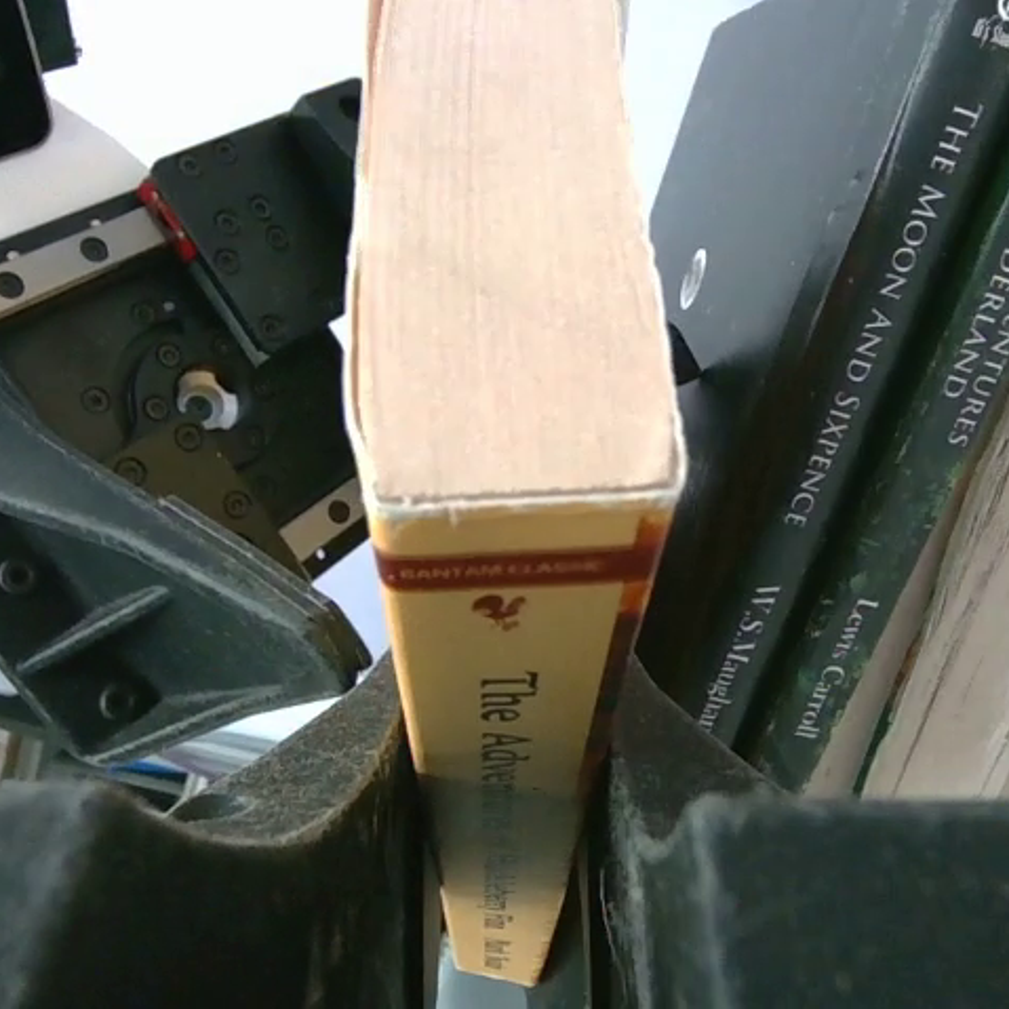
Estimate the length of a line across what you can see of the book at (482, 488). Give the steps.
True size ≈ 2.0 cm
Edges: (365, 504), (683, 462)
Size in pixels = √((683 − 365)² + (504 − 462)²) = 321 px
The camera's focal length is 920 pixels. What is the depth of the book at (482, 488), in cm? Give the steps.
Depth = focal length × true size ÷ size in pixels = 920 × 2.0 ÷ 321 = 5.7 cm
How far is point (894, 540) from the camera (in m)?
0.155
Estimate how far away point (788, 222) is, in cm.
16.2
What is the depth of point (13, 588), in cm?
16.7
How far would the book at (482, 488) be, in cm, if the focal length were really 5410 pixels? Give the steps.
Depth = focal length × true size ÷ size in pixels = 5410 × 2.0 ÷ 321 = 33.7 cm
